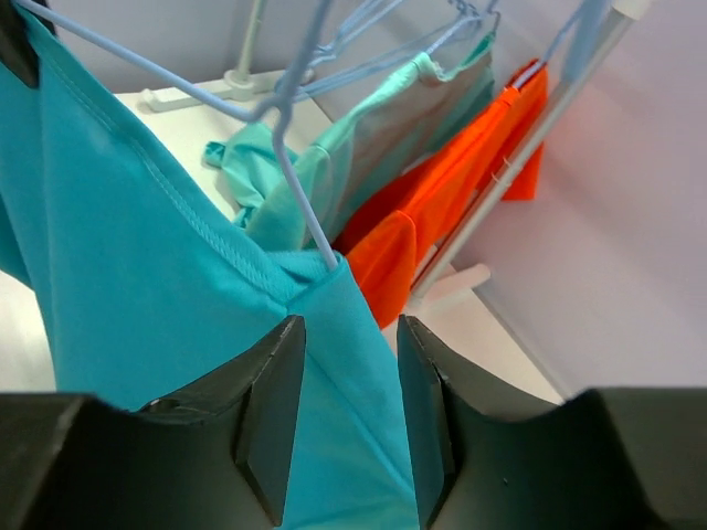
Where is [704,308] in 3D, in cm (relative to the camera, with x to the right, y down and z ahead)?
(42.9, 5.5, 52.0)

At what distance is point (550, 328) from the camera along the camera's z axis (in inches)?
26.78

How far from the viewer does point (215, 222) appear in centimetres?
18.7

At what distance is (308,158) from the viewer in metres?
0.330

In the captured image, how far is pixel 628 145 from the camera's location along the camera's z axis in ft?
1.751

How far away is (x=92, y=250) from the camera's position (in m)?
0.220

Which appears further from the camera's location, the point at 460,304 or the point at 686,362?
the point at 460,304

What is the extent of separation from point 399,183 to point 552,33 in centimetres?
30.0

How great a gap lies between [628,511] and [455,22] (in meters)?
0.731

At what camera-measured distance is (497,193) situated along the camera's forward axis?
0.472 meters

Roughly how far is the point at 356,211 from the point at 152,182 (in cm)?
39.3

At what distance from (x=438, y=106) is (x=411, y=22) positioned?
0.955 ft

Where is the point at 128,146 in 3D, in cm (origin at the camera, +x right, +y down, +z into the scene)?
(-9.8, -5.2, 19.1)

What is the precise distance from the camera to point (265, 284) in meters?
0.187

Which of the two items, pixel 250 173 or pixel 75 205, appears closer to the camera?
pixel 75 205

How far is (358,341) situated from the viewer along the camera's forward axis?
189mm

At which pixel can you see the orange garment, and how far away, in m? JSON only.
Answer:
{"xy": [464, 166], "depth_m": 0.352}

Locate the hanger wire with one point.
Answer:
(301, 199)

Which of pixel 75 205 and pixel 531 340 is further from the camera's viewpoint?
pixel 531 340

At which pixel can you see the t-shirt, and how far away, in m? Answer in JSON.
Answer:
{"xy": [144, 287], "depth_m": 0.216}
